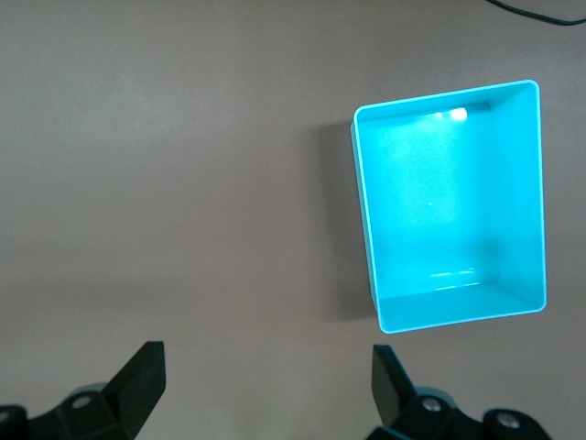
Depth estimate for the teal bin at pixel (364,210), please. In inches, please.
About 20.3 in.
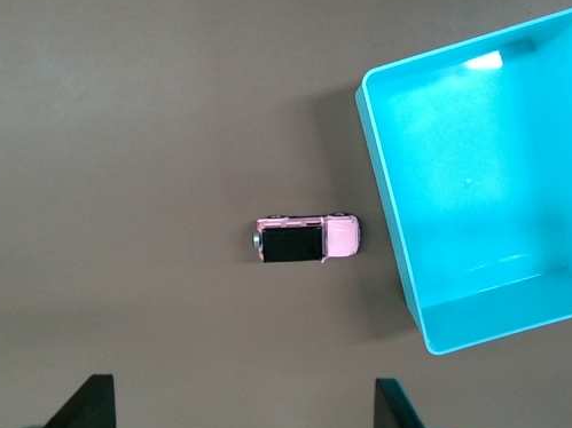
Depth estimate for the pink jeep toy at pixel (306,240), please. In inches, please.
About 20.8 in.
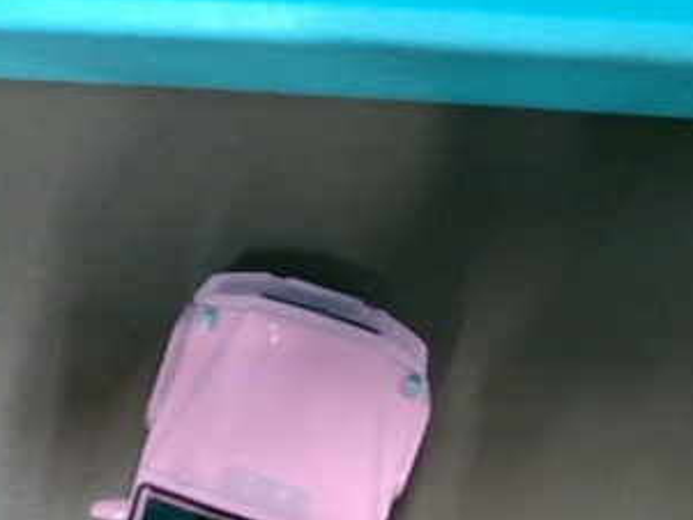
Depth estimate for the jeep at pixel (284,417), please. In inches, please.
About 6.2 in.
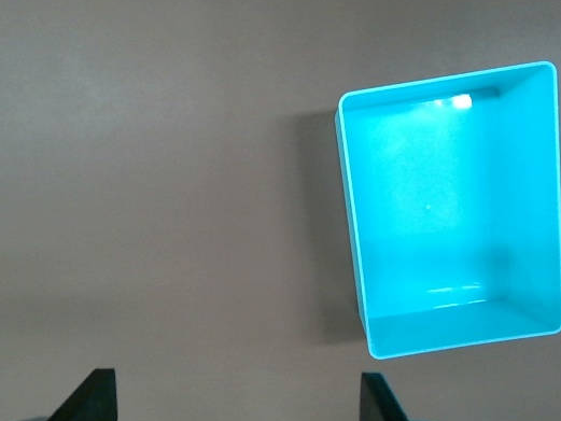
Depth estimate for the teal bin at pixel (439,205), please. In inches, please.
About 23.1 in.
